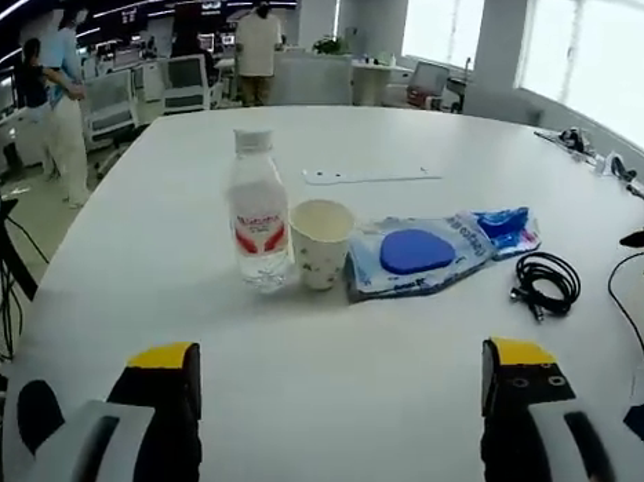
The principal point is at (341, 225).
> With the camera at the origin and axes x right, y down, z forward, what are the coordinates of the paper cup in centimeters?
(-2.2, 0.7, 32.1)
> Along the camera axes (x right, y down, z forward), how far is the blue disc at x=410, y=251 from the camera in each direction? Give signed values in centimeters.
(8.7, 4.4, 36.4)
